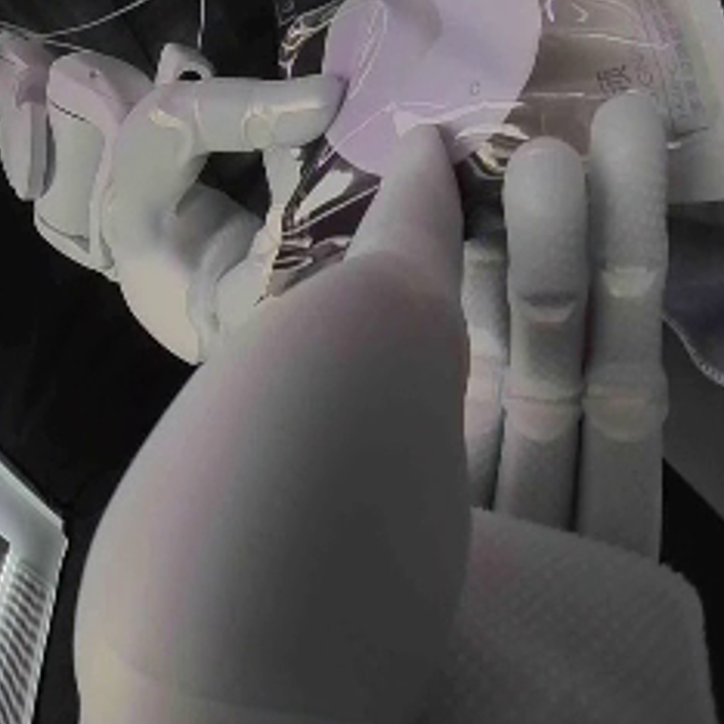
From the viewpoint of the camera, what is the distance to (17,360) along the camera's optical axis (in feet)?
3.637

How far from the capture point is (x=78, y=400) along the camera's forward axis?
4.049ft

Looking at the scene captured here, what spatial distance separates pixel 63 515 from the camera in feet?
4.691

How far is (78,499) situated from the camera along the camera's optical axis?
4.690 feet

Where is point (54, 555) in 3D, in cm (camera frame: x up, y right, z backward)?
(-65.1, -118.4, -132.8)

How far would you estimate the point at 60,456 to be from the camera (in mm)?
1318

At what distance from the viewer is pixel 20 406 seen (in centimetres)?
118.2

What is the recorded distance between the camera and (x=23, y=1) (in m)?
0.755

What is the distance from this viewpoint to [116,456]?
137.8 centimetres

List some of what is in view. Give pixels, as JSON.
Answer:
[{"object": "mask", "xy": [434, 41]}]
